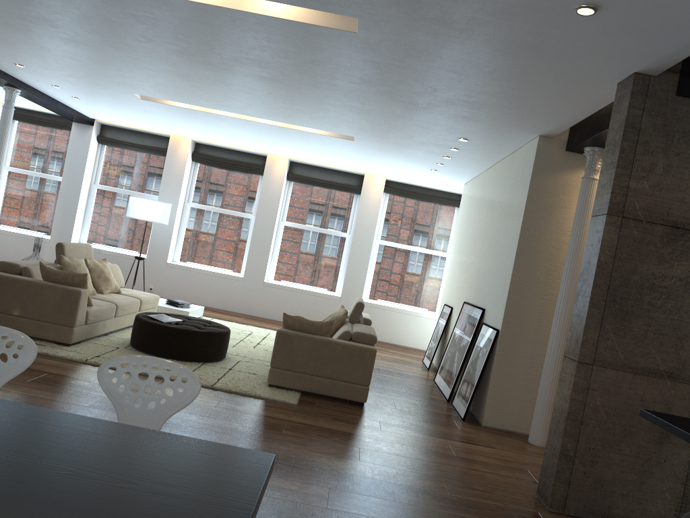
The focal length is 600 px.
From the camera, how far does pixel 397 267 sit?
37.4 ft

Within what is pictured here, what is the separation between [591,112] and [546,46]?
1.39 meters

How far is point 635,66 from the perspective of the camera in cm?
390

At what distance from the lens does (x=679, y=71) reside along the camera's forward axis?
3.99 meters

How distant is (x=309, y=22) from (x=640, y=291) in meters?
2.94

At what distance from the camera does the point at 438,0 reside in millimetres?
3515

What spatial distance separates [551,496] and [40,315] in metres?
4.86

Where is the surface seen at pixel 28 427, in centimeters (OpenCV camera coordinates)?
(-94, 50, 178)

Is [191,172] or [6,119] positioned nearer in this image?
[6,119]

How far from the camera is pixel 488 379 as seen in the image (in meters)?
6.15

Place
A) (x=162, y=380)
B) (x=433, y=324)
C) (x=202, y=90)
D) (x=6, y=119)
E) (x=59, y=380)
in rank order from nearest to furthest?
(x=59, y=380) < (x=162, y=380) < (x=202, y=90) < (x=6, y=119) < (x=433, y=324)

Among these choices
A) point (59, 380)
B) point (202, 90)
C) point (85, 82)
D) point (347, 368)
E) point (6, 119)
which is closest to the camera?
point (59, 380)

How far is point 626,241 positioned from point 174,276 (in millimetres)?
8719

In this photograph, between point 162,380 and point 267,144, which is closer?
point 162,380

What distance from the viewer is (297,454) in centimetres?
415

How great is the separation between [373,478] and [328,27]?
3146 mm

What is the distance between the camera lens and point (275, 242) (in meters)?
11.4

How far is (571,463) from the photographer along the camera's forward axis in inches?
157

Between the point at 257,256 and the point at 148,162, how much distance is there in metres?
2.83

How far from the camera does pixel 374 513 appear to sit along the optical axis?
3.43m

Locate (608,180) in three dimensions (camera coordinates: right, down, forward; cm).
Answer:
(180, -54, 407)

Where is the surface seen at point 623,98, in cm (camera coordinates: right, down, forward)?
(191, -110, 410)

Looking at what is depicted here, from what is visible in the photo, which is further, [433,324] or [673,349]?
[433,324]
